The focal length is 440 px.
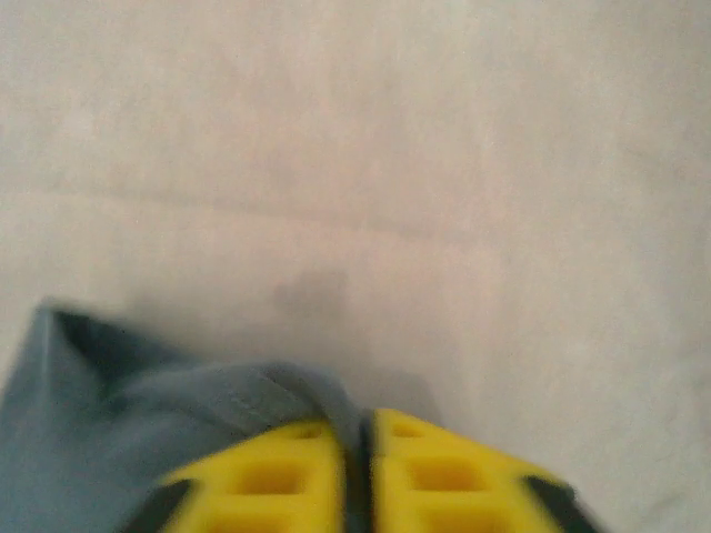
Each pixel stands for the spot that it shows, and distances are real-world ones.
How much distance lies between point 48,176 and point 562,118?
0.218 m

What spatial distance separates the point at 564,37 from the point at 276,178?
0.145 meters

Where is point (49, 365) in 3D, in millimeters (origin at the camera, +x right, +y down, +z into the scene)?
(-111, 36, 160)

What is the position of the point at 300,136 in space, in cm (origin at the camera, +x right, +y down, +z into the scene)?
(-2.1, -5.5, 18.2)

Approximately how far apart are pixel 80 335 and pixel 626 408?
22.5cm

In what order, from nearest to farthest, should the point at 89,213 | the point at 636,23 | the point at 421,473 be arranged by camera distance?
the point at 421,473 < the point at 89,213 < the point at 636,23

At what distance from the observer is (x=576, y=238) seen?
0.622ft

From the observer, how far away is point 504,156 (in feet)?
0.621

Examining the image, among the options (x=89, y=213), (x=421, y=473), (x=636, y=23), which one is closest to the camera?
(x=421, y=473)

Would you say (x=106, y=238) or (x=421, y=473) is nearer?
(x=421, y=473)

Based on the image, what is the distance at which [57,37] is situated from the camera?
0.176 metres

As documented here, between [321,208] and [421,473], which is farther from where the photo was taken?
[321,208]

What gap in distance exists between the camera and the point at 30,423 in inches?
6.30

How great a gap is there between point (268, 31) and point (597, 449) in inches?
8.91

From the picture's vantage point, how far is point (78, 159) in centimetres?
17.3

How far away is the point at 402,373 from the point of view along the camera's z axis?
0.589 ft

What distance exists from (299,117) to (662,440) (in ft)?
0.685

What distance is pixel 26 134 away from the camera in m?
0.172

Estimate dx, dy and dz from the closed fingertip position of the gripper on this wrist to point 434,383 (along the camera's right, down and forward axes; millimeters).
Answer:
(34, 13, 88)

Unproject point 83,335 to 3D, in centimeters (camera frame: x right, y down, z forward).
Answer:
(-10.0, 2.6, 16.3)

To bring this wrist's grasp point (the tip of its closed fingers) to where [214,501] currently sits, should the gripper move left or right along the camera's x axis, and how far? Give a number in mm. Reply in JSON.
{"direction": "left", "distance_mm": 20}

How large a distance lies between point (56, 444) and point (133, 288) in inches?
2.45

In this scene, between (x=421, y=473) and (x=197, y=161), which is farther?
(x=197, y=161)

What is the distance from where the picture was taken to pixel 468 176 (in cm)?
18.7

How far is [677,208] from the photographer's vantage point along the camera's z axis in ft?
0.639

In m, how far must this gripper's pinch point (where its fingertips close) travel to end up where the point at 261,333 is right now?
0.091

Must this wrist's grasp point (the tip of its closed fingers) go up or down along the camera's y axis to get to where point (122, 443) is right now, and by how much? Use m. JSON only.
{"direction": "down", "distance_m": 0.028}
